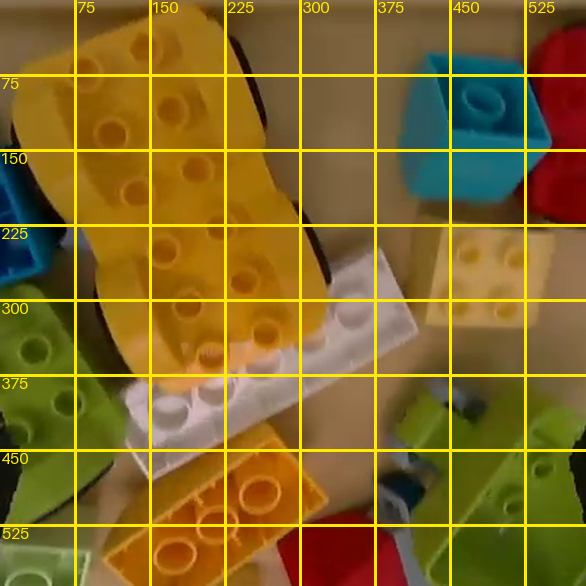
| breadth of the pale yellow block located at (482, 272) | 4.4 cm |
